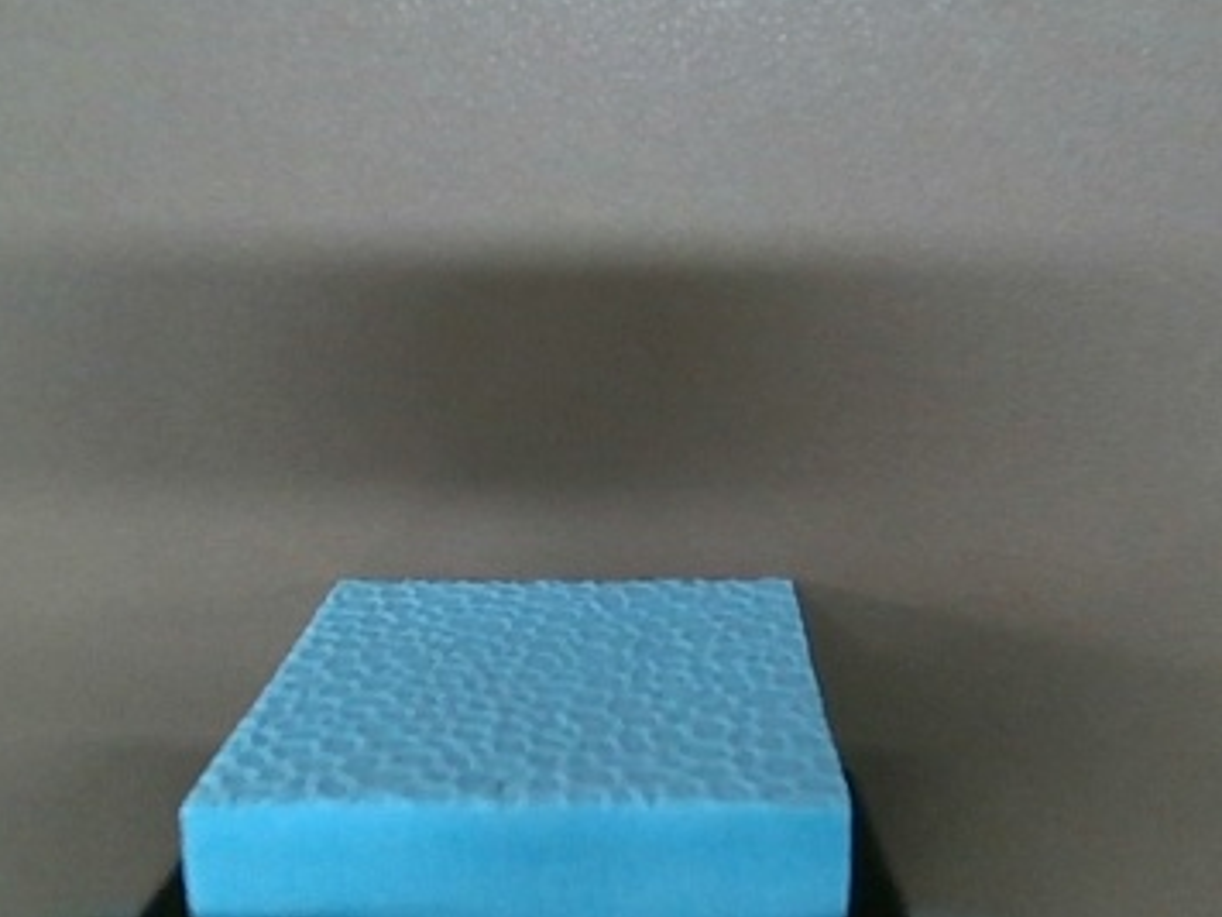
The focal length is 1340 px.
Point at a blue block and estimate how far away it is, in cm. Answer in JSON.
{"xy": [520, 836], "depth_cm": 11.7}
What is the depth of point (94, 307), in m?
0.159
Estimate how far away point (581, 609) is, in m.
0.159
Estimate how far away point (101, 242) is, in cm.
15.8
